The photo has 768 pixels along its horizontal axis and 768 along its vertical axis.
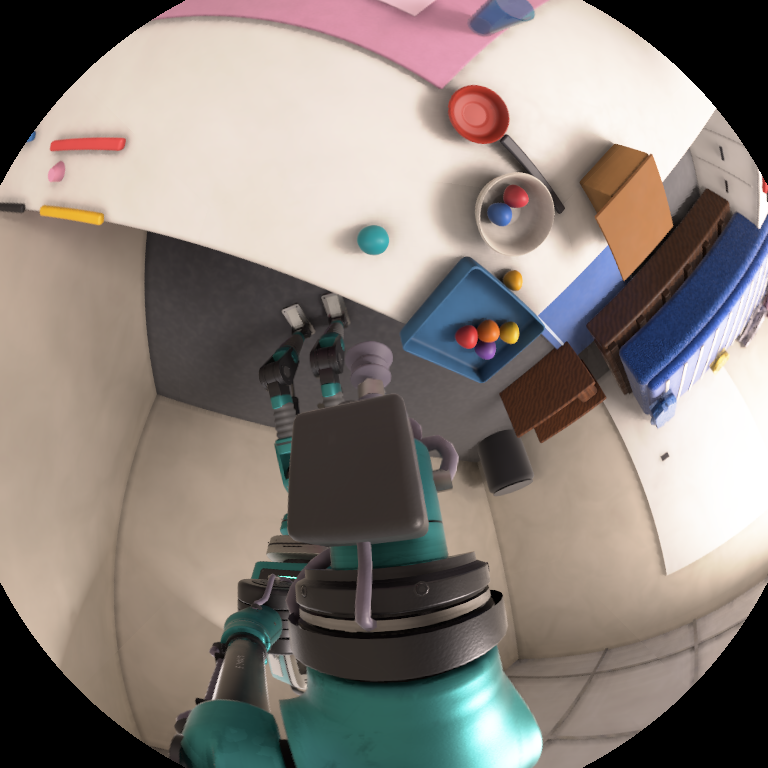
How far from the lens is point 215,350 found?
126.1cm

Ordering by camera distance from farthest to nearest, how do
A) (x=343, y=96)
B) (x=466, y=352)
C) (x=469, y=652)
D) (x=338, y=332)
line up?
(x=338, y=332) > (x=466, y=352) > (x=343, y=96) > (x=469, y=652)

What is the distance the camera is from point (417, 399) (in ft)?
6.04

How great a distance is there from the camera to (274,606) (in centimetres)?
18.7

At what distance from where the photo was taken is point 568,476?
203.5cm

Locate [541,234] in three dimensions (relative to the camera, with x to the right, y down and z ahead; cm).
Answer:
(18.2, -17.3, 22.8)

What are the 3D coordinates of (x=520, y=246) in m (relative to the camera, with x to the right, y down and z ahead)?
(0.159, -0.161, 0.246)

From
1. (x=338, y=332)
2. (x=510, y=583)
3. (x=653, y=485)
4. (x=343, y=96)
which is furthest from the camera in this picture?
(x=510, y=583)

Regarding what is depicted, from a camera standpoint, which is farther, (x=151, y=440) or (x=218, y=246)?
(x=151, y=440)

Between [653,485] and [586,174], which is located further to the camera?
[653,485]

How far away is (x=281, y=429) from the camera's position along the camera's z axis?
0.82 metres

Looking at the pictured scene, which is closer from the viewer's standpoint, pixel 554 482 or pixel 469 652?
pixel 469 652

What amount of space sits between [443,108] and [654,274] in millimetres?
1766

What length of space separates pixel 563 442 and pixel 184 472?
3.31m

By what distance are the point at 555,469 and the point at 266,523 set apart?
2665mm

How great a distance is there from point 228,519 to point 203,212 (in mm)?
1752

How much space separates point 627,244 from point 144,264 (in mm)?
1601

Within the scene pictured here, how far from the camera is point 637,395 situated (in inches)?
50.93

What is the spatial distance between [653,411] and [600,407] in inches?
41.71

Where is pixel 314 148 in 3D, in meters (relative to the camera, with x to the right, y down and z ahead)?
(-0.066, -0.224, 0.170)

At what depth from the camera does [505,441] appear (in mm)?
2354

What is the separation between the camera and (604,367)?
1.84 meters

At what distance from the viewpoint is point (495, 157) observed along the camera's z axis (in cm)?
18.3
